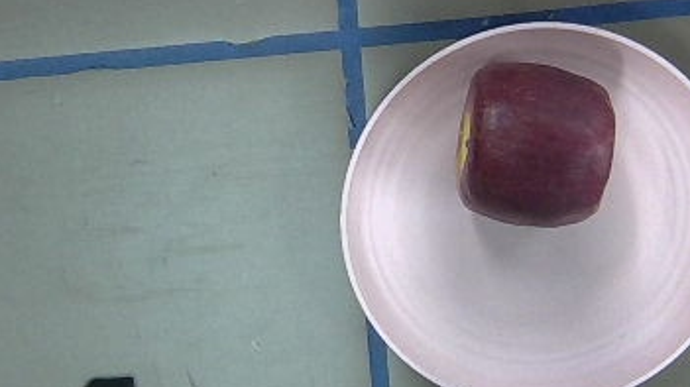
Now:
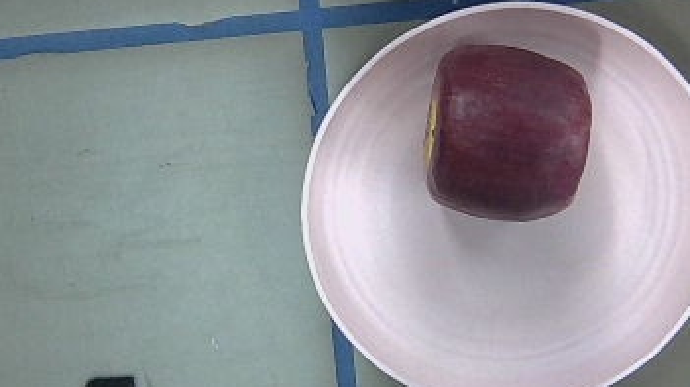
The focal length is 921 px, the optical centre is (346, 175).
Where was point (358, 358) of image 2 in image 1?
[392, 359]
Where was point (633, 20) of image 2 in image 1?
[653, 40]
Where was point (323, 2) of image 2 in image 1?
[361, 23]
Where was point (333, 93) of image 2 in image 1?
[370, 107]
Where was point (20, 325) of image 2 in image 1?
[71, 326]
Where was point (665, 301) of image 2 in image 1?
[685, 306]
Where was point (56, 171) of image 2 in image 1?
[108, 180]
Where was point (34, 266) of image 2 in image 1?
[86, 270]
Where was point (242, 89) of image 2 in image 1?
[285, 103]
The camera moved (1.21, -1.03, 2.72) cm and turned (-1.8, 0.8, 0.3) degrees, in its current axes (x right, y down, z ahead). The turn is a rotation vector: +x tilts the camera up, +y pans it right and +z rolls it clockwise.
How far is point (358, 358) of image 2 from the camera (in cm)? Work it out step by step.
Same point in image 1: (392, 359)
Lens distortion: small
Corrected for the turn = (392, 359) rotated by (1.8, -0.8, -0.3) degrees = (380, 329)
Parallax in y = 329 - 358 = -29 px
Pixels from centre = 329 - 175 = 154 px
Depth = (focal length × move down - pixels from centre × move ahead) / parallax = (921 × (-1.03) - 154 × 2.72) / (-29) = (-948.63 - 418.88) / (-29) = -1367.51 / (-29) = 47.2 cm
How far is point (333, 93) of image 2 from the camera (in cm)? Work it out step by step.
Same point in image 1: (370, 107)
Lens distortion: small
Corrected for the turn = (370, 107) rotated by (1.8, -0.8, -0.3) degrees = (357, 78)
Parallax in x = 357 - 333 = 24 px
Pixels from centre = 357 - 346 = 11 px
Depth = (focal length × move right - pixels from centre × move ahead) / parallax = (921 × 1.21 - 11 × 2.72) / 24 = (1114.41 - 29.92) / 24 = 1084.49 / 24 = 45.2 cm
